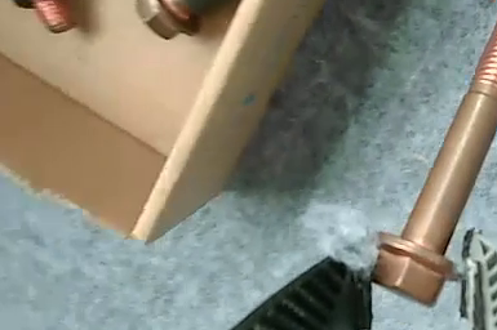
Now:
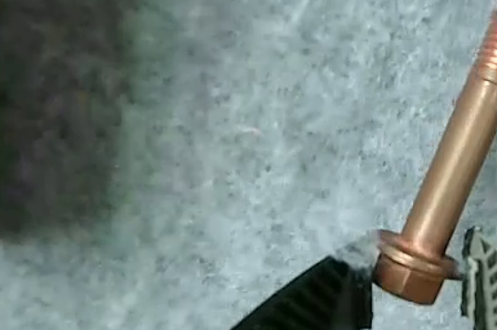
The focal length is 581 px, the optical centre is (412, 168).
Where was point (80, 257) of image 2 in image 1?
[278, 217]
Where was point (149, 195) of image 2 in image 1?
[341, 185]
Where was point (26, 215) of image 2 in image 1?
[258, 178]
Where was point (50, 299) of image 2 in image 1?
[244, 243]
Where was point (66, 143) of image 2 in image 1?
[306, 137]
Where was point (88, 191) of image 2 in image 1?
[304, 172]
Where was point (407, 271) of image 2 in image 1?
moved
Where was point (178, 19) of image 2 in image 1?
[405, 78]
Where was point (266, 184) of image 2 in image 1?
hidden
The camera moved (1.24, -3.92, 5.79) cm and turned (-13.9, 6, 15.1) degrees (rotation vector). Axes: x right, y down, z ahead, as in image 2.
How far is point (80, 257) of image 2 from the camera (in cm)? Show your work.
Same point in image 1: (278, 217)
Lens distortion: small
Corrected for the turn = (278, 217) rotated by (13.9, -6, -15.1) degrees = (212, 119)
Disparity in y = 119 - 257 = -138 px
Pixels from centre = 119 - 168 = -49 px
Depth = (focal length * move down - pixels from centre * move ahead) / disparity = (581 * (-3.92) - (-49) * 5.79) / (-138) = (-2277.52 - (-283.71)) / (-138) = -1993.81 / (-138) = 14.4 cm
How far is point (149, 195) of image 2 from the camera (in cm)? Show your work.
Same point in image 1: (341, 185)
Lens distortion: small
Corrected for the turn = (341, 185) rotated by (13.9, -6, -15.1) degrees = (265, 70)
Disparity in y = 70 - 195 = -125 px
Pixels from centre = 70 - 168 = -98 px
Depth = (focal length * move down - pixels from centre * move ahead) / disparity = (581 * (-3.92) - (-98) * 5.79) / (-125) = (-2277.52 - (-567.42)) / (-125) = -1710.1 / (-125) = 13.7 cm
